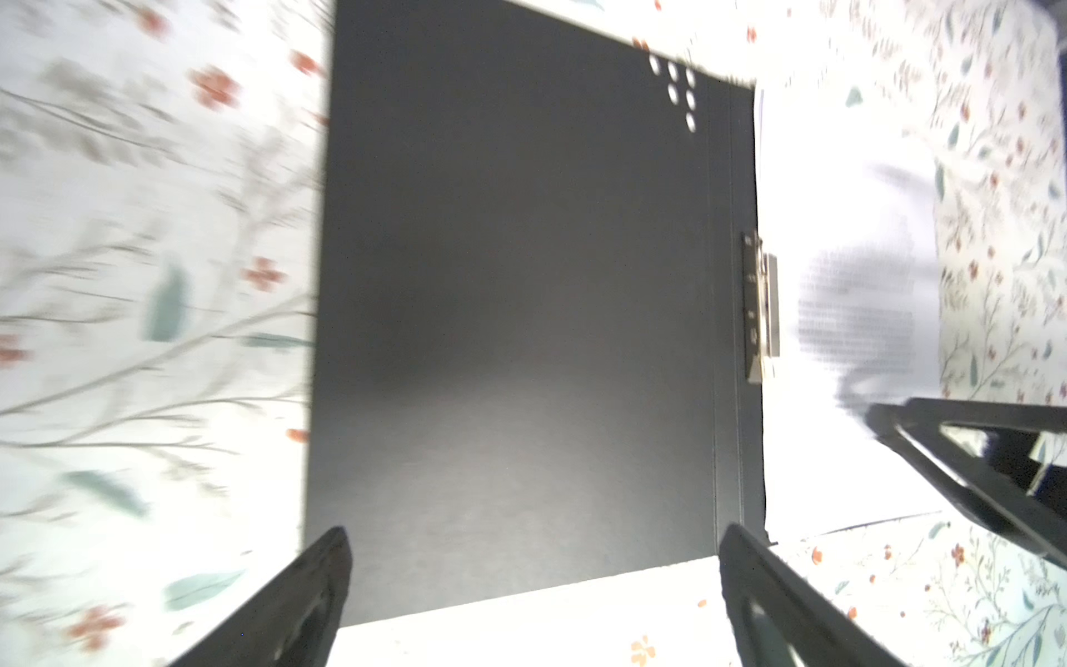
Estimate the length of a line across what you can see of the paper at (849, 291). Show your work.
True size ≈ 31.7 cm
Opposite edges: (845, 107), (856, 525)
Size in pixels = √((856 − 845)² + (525 − 107)²) = 418 px
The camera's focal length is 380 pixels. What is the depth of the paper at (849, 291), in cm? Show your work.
Depth = focal length × true size ÷ size in pixels = 380 × 31.7 ÷ 418 = 28.8 cm
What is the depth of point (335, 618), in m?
0.087
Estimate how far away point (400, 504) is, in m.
0.178
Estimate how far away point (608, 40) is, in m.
0.237
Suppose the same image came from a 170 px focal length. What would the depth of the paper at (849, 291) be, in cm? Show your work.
Depth = focal length × true size ÷ size in pixels = 170 × 31.7 ÷ 418 = 12.9 cm
